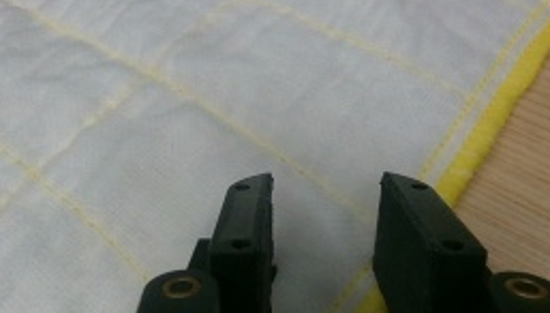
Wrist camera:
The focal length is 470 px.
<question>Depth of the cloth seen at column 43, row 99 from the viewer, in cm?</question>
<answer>14.5 centimetres</answer>
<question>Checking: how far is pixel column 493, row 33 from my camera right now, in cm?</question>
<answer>15.0 centimetres</answer>
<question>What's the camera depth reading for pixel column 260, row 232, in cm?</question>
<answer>7.7 centimetres</answer>
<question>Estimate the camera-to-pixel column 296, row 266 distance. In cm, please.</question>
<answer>11.1 centimetres</answer>
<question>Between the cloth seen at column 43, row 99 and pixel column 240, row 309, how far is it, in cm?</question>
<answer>10.7 centimetres</answer>
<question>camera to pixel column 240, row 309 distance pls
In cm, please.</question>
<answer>7.2 centimetres</answer>
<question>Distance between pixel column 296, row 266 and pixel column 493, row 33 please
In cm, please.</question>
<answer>10.0 centimetres</answer>
